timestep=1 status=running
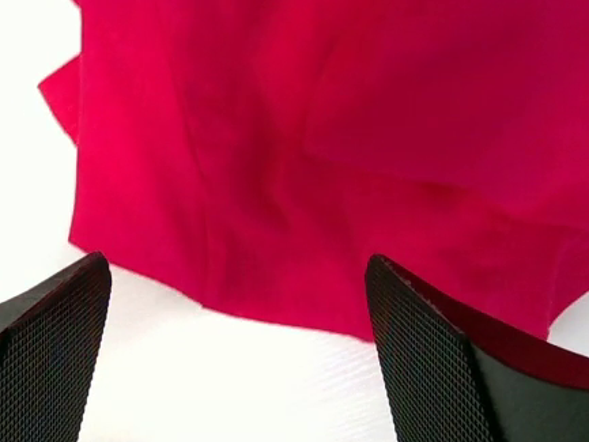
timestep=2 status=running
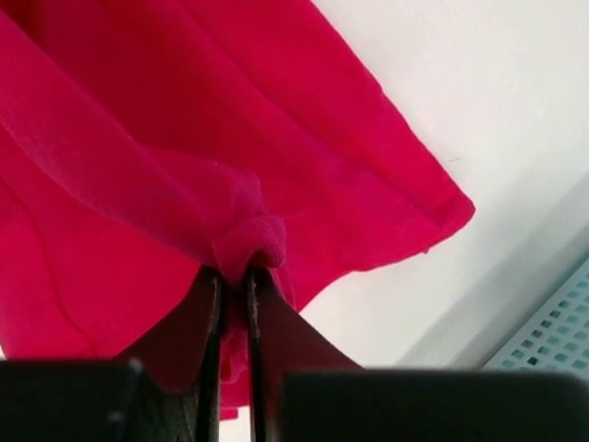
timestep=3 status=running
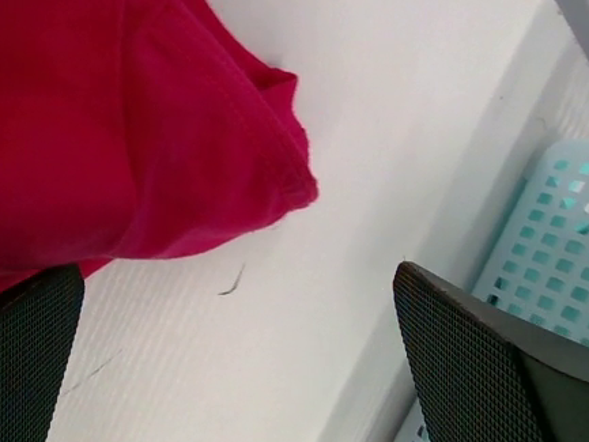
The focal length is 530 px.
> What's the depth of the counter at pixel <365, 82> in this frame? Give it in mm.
approximately 220 mm
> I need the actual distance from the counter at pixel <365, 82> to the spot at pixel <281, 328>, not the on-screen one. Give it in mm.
approximately 112 mm
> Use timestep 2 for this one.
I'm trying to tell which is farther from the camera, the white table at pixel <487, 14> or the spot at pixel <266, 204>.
the white table at pixel <487, 14>
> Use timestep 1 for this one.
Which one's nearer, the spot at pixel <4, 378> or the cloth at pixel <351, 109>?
the spot at pixel <4, 378>
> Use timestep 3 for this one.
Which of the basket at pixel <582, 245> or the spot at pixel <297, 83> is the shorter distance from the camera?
the spot at pixel <297, 83>
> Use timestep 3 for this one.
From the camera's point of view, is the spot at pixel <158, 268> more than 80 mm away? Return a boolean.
true
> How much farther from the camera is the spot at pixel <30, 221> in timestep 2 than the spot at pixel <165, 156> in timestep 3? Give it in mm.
71 mm
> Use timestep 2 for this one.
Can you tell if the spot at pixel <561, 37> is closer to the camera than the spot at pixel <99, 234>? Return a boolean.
false
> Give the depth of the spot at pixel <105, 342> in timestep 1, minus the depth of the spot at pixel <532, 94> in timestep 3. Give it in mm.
-50 mm
